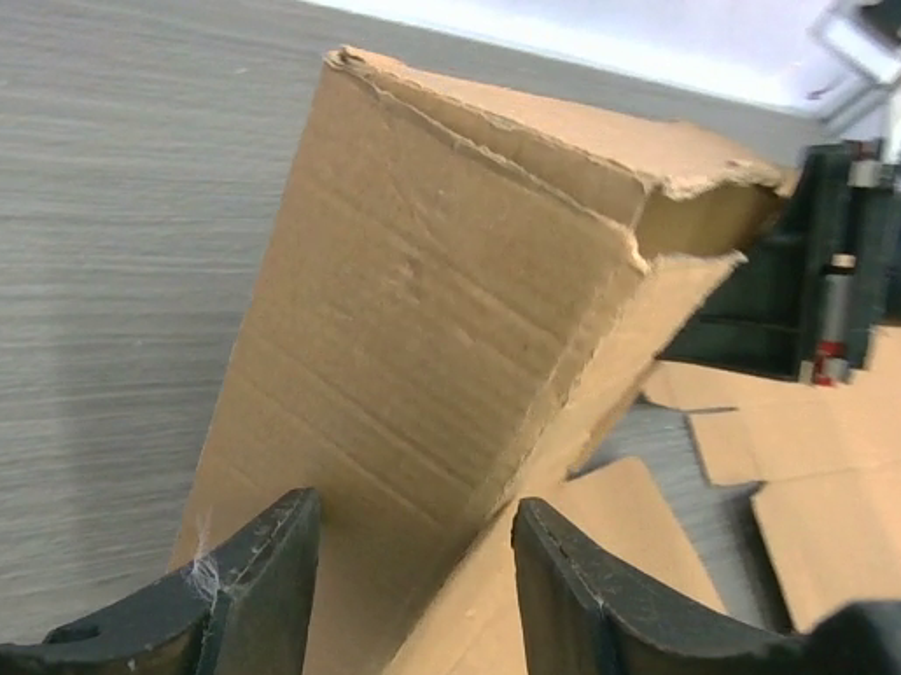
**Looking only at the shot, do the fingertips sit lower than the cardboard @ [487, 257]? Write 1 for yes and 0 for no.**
1

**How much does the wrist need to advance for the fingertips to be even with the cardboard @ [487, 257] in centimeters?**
2.0

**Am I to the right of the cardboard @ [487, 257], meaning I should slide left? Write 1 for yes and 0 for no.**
0

